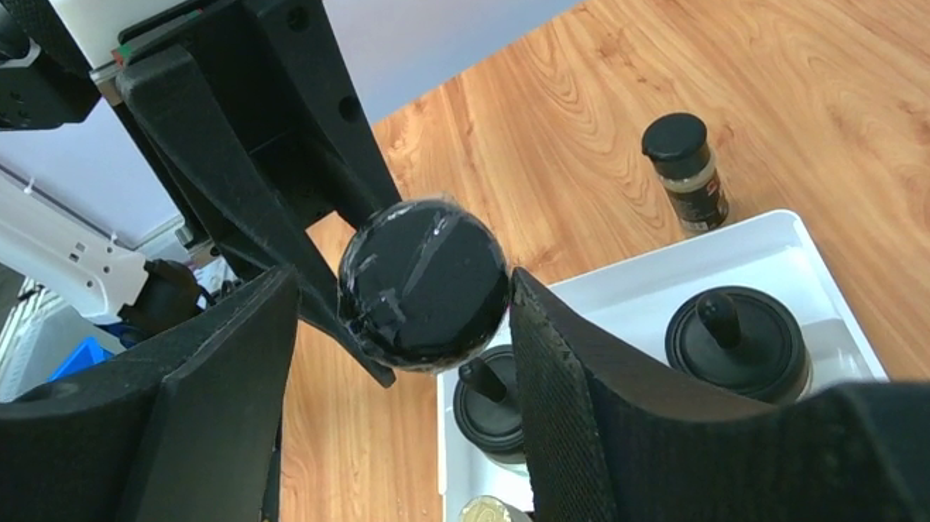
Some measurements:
Depth-wise, along the approach, the black-lidded jar lies in front of the fingers by 19 centimetres.
To grasp the black-lidded jar, the jaws have to slide right.
The forward offset of the white tray at (758, 254) from the gripper's fingertips along the gripper's axis is 16 centimetres.
The arm's lateral step to align the jaws with the white tray at (758, 254) is 24 centimetres to the right.
